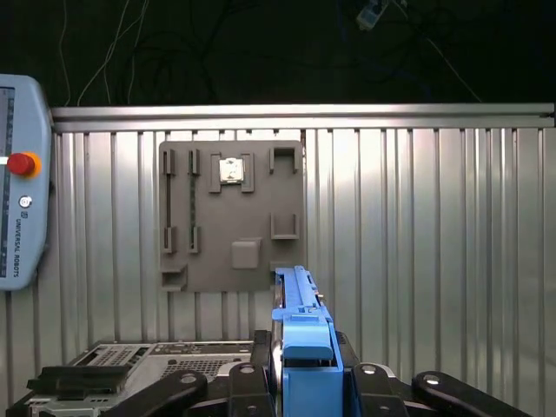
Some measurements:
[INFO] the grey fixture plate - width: 21 centimetres
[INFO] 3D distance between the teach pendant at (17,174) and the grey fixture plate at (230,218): 29 centimetres
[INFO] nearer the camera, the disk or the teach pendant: The disk
